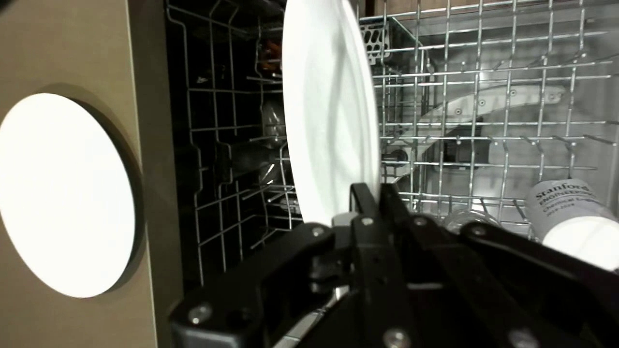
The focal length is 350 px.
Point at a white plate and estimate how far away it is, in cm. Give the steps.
Location: (67, 210)
Edges: (67, 99), (67, 295)
Span in pixels = 295 - 99 = 196 px
Actual span ≈ 19.3 cm
Distance from the camera = focal length · actual span / span in pixels = 350 · 19.3 / 196 = 34.5 cm
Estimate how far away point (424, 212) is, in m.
0.572
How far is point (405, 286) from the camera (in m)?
0.088
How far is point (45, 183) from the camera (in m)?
0.358
